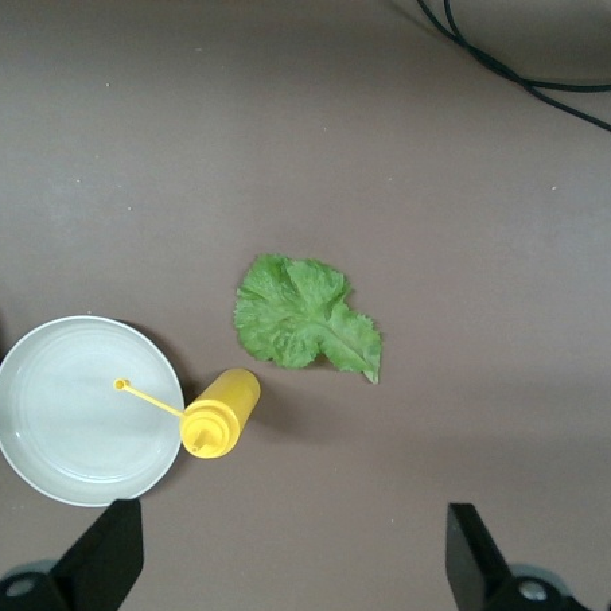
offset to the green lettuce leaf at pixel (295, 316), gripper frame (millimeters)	left by 24, up by 25 and forward by 377
